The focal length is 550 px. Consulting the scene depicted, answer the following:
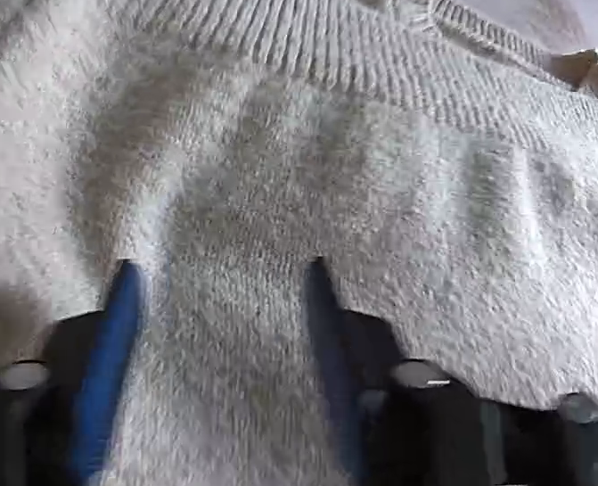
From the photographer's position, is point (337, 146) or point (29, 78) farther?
point (337, 146)

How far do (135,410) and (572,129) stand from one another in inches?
10.15

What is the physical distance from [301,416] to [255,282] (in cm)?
4.6

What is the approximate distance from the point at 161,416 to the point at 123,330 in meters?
0.060

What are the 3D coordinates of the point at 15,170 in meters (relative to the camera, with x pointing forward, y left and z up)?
(0.144, 0.083, 0.019)

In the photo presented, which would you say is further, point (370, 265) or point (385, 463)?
point (370, 265)

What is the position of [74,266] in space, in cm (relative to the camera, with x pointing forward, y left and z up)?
(14.6, 6.3, -0.8)

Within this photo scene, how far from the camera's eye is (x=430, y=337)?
190 mm

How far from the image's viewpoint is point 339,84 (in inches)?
8.25

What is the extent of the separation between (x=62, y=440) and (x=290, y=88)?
0.157 meters

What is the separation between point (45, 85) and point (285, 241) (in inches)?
3.68

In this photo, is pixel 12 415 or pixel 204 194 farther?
pixel 204 194

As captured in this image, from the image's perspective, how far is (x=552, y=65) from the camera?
297mm

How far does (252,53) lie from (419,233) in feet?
0.302

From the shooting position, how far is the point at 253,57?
195 millimetres

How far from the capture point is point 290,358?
0.170m

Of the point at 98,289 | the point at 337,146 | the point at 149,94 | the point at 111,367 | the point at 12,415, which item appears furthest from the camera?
the point at 337,146

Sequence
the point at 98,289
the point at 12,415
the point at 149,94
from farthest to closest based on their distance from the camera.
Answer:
the point at 149,94, the point at 98,289, the point at 12,415

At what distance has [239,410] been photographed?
15.9cm

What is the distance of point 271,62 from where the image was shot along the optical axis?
0.198 meters

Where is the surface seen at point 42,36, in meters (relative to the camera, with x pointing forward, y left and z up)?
(0.156, 0.084, 0.066)

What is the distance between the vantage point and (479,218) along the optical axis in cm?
21.7

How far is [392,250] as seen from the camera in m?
0.196
